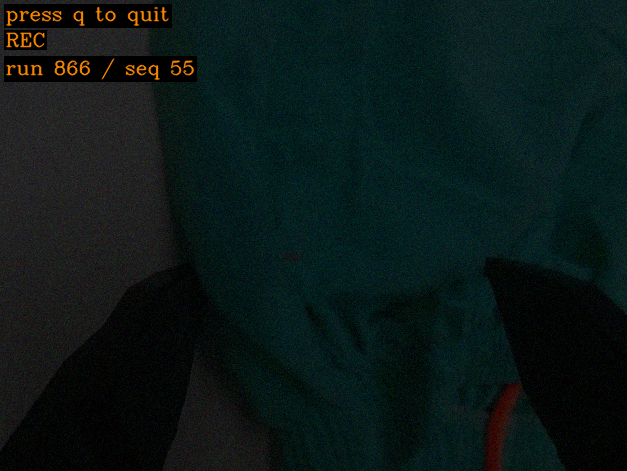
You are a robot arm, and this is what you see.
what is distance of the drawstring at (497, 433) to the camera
129 millimetres
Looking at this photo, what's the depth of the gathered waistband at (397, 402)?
112 millimetres
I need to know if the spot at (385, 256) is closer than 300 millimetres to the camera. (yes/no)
Yes
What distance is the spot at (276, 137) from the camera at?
95 millimetres
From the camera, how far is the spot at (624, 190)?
162 millimetres
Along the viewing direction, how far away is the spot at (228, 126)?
82 millimetres
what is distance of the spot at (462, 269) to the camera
113 millimetres
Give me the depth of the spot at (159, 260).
94 millimetres
